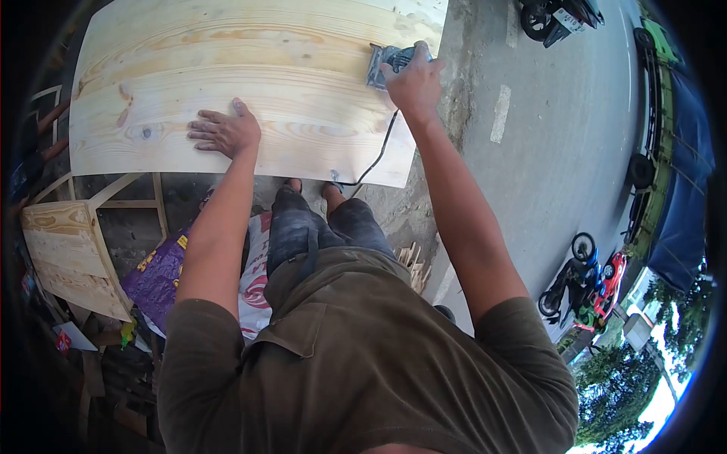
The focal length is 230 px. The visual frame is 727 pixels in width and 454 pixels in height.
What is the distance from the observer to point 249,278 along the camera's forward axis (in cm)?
91.7

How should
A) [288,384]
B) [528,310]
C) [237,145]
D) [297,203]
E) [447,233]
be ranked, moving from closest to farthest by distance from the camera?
[288,384], [528,310], [447,233], [237,145], [297,203]

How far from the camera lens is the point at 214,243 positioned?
0.26 meters

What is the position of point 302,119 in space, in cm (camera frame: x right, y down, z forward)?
(-14.3, -23.7, 46.9)

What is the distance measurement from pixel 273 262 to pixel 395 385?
42.8 cm

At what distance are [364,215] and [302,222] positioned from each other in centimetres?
24.5

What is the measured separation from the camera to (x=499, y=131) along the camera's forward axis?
140.3 cm

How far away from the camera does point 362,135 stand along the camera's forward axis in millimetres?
525

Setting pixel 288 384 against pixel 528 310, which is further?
pixel 528 310

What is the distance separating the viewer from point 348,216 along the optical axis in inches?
31.42

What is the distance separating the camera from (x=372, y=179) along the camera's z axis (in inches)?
22.94

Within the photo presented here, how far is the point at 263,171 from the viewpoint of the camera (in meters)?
0.50

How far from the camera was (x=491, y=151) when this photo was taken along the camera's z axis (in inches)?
57.93

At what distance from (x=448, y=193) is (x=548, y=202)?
251.7cm

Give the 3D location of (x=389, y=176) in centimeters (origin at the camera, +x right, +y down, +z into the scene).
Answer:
(5.8, -12.6, 59.0)

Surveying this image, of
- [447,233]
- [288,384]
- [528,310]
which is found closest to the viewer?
[288,384]

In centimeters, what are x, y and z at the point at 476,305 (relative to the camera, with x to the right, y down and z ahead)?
(14.2, 10.2, 26.2)

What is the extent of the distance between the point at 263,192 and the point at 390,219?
0.82m

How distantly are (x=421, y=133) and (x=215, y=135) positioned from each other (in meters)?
0.42

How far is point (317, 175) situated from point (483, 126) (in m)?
1.38

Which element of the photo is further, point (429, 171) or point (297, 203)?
point (297, 203)

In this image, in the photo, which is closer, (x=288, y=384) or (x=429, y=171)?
(x=288, y=384)

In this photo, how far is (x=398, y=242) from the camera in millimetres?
1640
